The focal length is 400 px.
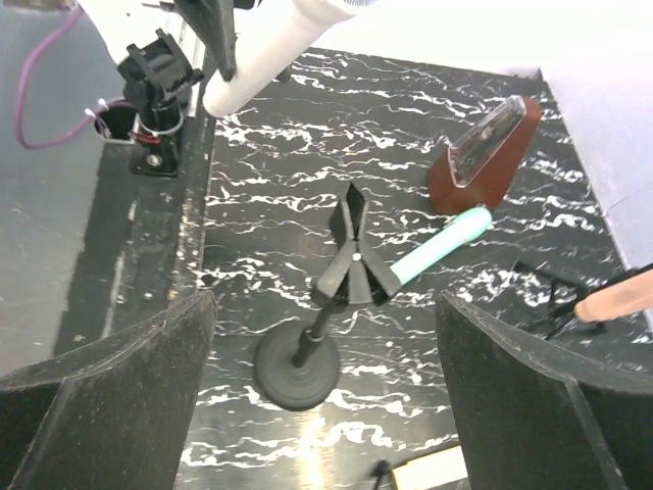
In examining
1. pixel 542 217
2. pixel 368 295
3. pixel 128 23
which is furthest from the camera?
pixel 542 217

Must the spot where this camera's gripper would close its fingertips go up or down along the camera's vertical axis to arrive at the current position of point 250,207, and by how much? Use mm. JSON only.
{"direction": "up", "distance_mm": 81}

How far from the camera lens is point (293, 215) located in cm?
60.5

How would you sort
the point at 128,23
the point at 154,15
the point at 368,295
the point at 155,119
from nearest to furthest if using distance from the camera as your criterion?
the point at 368,295
the point at 128,23
the point at 155,119
the point at 154,15

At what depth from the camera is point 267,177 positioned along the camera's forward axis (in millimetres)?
629

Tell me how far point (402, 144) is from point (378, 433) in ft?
1.572

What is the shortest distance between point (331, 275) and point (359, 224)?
0.119ft

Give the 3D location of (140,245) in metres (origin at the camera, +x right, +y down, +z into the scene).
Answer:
(-0.253, -0.005, 0.541)

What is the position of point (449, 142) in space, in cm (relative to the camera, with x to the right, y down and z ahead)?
(22.8, -19.9, 74.4)

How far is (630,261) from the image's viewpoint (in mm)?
682

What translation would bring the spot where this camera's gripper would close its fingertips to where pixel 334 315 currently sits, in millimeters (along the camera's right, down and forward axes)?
(11, 71, 395)

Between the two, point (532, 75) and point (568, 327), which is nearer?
point (568, 327)

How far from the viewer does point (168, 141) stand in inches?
24.22

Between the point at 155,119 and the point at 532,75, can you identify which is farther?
the point at 532,75

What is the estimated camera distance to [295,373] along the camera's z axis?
49.2 centimetres

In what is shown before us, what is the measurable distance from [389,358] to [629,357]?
0.382 meters

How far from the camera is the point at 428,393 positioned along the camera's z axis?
517 millimetres

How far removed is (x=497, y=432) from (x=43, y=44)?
87.0 cm

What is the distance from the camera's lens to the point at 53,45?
677mm

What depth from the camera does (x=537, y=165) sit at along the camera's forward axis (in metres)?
0.760

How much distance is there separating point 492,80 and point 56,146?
2.744 ft

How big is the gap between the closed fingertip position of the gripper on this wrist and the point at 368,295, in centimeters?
8.5

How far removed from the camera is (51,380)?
2.74 inches

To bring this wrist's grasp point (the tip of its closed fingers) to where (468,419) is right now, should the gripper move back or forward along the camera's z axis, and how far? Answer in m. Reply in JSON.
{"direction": "back", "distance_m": 0.035}

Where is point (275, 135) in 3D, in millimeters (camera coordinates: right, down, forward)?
(-86, -191, 673)

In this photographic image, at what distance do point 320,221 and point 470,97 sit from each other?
18.05 inches

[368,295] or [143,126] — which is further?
[143,126]
